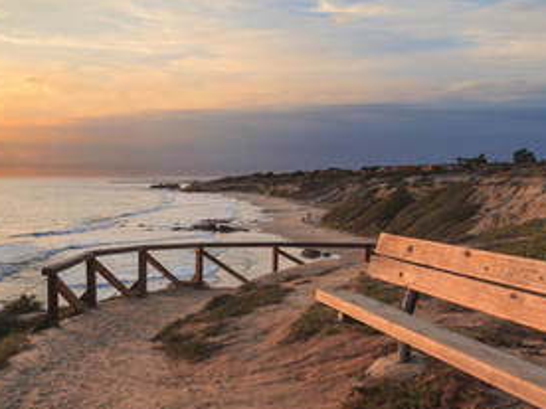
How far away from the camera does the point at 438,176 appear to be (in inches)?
1815

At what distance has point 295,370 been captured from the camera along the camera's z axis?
5.92 m

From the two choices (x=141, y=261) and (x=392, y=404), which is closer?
(x=392, y=404)

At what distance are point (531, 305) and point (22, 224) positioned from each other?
1774 inches

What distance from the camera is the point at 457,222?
23092 mm

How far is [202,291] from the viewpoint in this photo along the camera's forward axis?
13.3 m

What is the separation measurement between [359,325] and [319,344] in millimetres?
503

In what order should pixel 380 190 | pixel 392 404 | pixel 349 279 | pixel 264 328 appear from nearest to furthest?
pixel 392 404 < pixel 264 328 < pixel 349 279 < pixel 380 190

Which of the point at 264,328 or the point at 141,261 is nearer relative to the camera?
the point at 264,328

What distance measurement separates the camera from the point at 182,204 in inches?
2775

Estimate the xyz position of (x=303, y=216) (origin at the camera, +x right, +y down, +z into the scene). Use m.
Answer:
(2.30, 0.86, 44.14)

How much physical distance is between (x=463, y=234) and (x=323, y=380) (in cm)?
1684

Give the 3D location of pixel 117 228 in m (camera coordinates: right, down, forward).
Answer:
(-9.50, 1.52, 40.45)

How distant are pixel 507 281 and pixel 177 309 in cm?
814

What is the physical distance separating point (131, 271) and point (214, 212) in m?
32.9

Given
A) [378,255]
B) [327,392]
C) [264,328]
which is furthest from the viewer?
[264,328]

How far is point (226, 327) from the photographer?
28.3 feet

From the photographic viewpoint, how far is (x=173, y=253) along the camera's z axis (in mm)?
24842

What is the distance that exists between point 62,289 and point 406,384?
707 cm

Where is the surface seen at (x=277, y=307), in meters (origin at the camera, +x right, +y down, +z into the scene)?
(0.10, 1.56, 9.43)

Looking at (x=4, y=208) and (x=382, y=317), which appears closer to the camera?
(x=382, y=317)

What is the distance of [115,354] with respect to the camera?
8252 mm

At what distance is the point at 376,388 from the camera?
4704 millimetres
